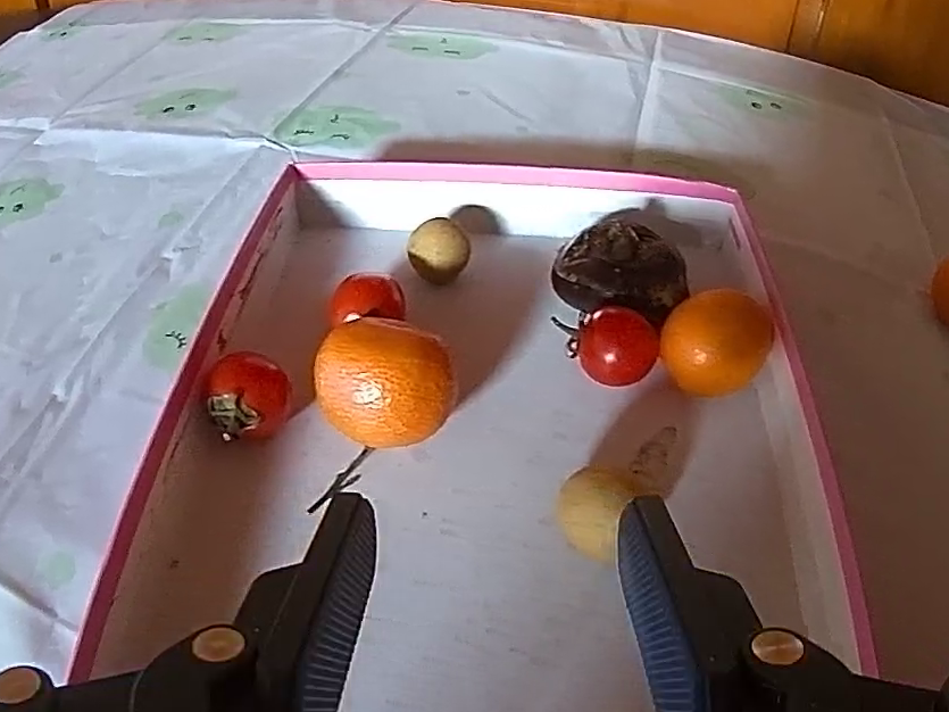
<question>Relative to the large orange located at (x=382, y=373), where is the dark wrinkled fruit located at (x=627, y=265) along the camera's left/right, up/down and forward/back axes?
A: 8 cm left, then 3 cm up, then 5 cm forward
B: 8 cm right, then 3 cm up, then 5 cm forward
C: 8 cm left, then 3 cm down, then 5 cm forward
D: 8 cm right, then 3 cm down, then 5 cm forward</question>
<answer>B</answer>
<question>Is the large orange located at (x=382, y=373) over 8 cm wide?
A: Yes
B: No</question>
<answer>B</answer>
